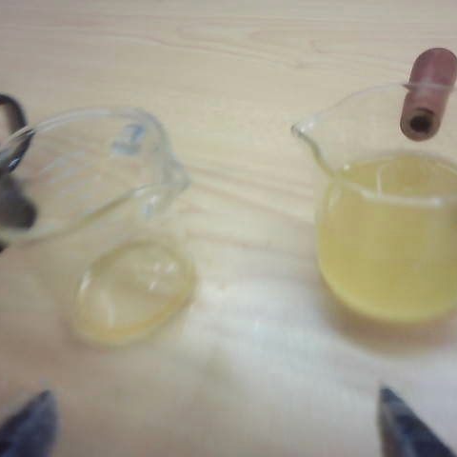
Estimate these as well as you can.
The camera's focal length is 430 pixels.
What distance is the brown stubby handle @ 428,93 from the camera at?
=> It's roughly 162 millimeters from the lens.
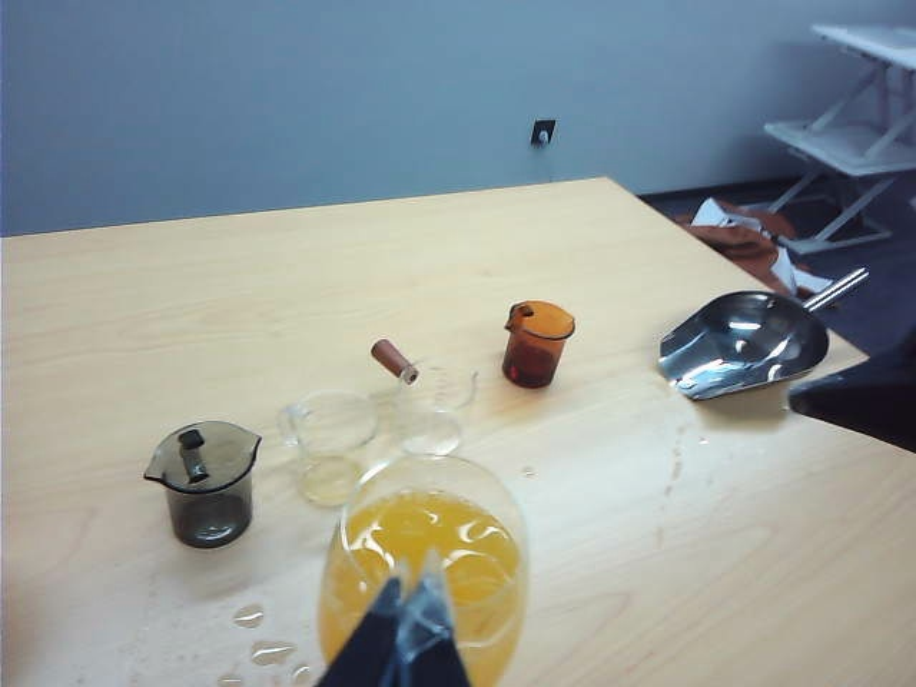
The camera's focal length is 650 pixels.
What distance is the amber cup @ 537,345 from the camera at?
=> It's roughly 562 millimeters from the lens.
